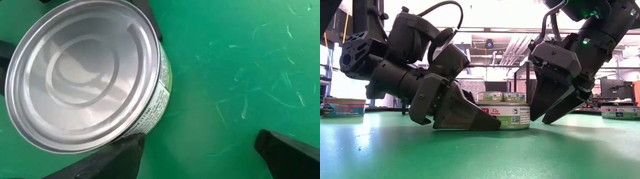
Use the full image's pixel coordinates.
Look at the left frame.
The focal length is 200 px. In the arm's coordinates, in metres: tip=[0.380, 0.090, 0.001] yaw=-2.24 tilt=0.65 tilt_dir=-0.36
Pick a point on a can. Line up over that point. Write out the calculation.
Can: pixel (84, 73)
Where the gripper would land: (204, 139)
Gap right in the image ≈ -0.061 m
Gap up in the image ≈ 0.035 m
Image right, in the arm's axes = (cos(yaw), sin(yaw)) = (cos(-2.24), sin(-2.24)) = (-0.620, -0.784)
Image up, in the arm's axes = (-sin(yaw), cos(yaw)) = (0.784, -0.620)
Move = gap right · image right + gap up · image up = -0.061 · (-0.620, -0.784) + 0.035 · (0.784, -0.620) = (0.065, 0.026) m
New position = tip + move = (0.380, 0.090) + (0.065, 0.026) = (0.445, 0.116) m
Distance to move = √(0.065² + 0.026²) = 0.070 m
Lined up already (within 0.02 m)? 0.070 ≥ 0.02, so no
